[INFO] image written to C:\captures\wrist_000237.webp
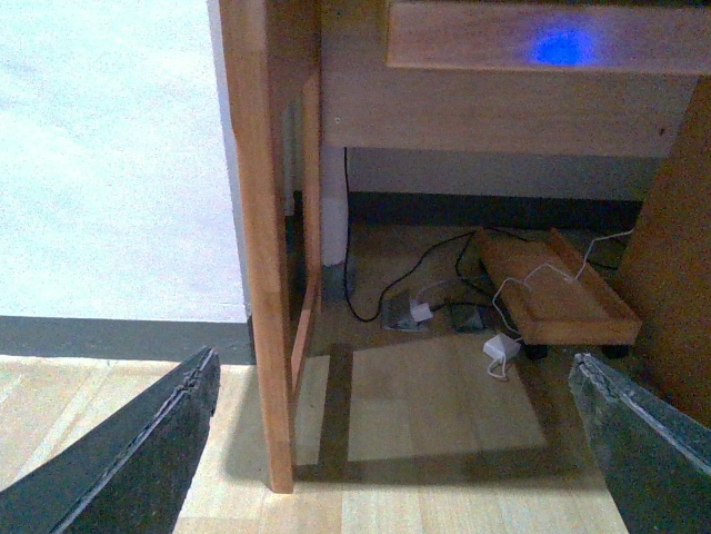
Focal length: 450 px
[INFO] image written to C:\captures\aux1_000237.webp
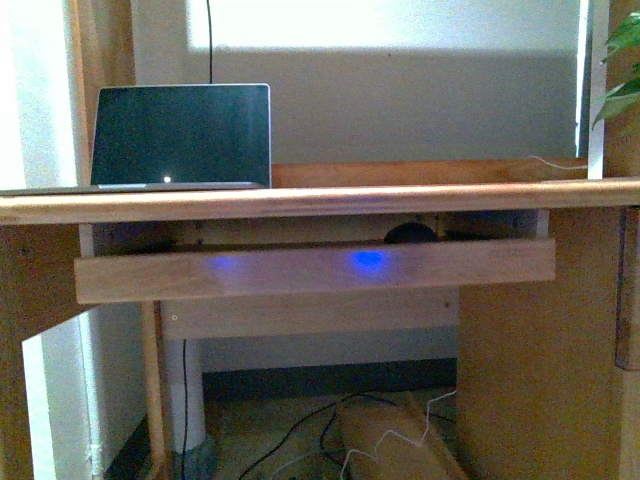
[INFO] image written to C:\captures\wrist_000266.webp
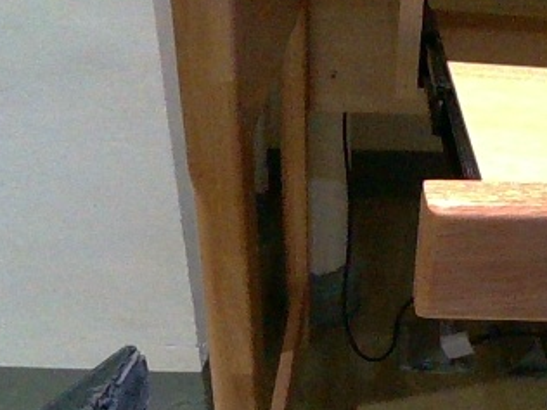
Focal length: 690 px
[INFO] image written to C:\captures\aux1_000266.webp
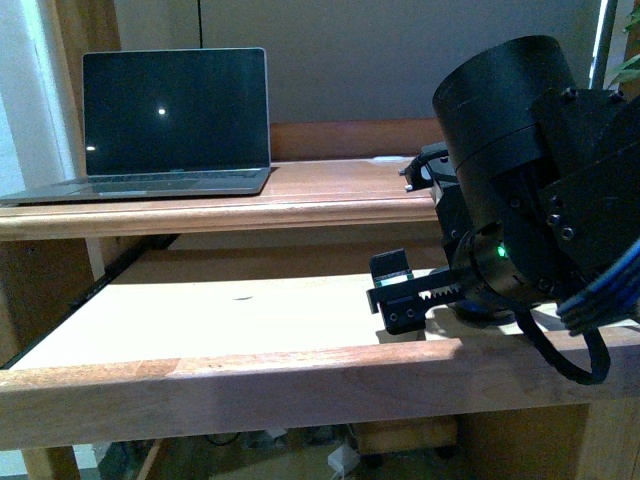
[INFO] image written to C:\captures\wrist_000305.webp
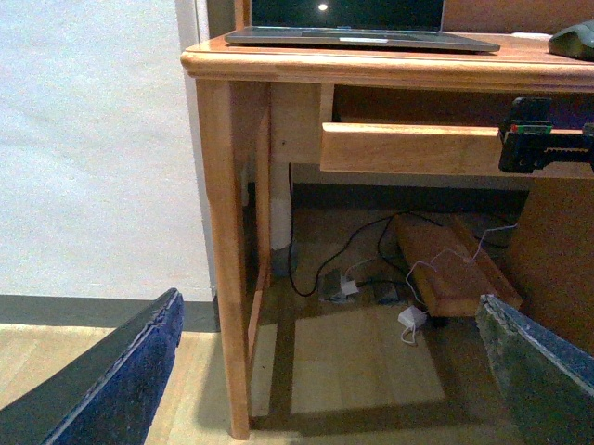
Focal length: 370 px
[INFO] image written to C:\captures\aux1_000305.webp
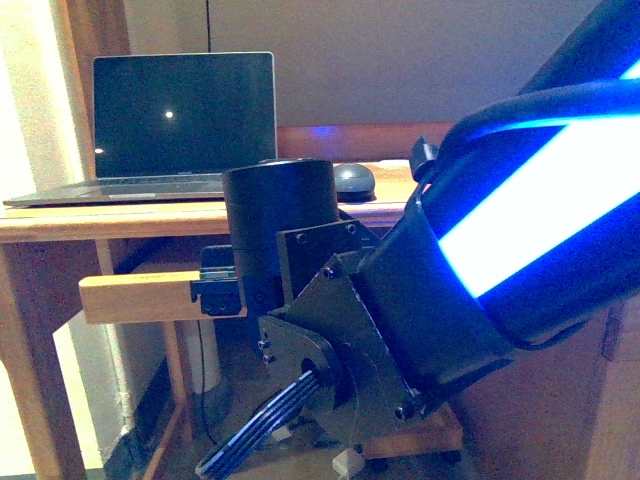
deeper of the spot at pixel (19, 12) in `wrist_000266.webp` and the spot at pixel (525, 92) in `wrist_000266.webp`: the spot at pixel (19, 12) in `wrist_000266.webp`
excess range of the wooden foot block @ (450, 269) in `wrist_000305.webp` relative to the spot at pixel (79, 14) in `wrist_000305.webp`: 54.3 centimetres
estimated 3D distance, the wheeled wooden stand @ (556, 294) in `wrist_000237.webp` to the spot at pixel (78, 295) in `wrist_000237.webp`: 103.9 centimetres
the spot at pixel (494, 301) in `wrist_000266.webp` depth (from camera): 22.8 centimetres
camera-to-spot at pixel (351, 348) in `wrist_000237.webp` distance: 105.3 centimetres
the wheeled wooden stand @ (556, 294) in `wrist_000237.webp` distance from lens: 107.2 centimetres
